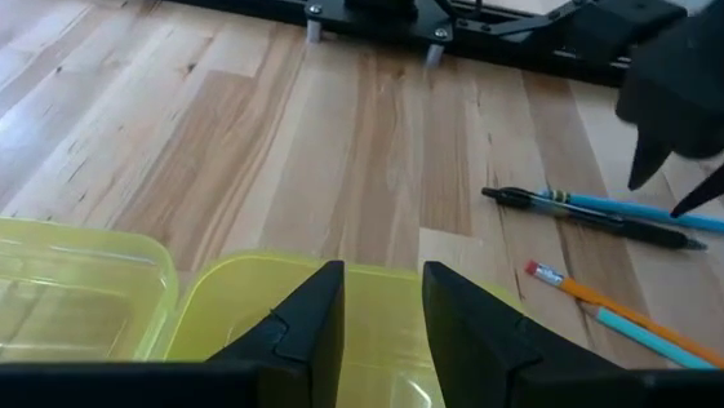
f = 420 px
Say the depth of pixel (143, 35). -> 33.3 cm
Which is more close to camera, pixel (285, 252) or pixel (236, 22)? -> Pixel (285, 252)
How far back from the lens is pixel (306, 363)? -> 5.9 cm
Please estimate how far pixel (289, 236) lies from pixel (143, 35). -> 23.0 cm
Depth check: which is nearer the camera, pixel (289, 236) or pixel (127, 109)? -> Pixel (289, 236)
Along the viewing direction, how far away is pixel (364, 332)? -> 20.0 cm
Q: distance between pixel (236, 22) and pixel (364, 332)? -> 29.8 cm
